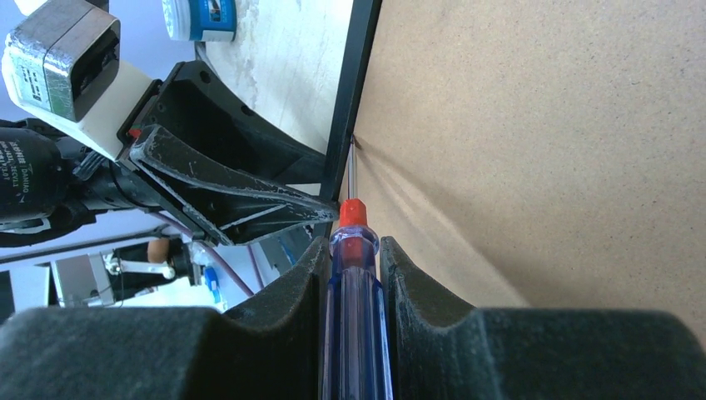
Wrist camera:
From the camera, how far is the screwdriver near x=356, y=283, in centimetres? 12.0
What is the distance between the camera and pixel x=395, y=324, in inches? 3.6
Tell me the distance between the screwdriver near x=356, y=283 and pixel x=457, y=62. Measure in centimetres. 9.6
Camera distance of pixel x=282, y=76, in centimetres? 34.0
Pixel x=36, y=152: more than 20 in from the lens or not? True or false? false
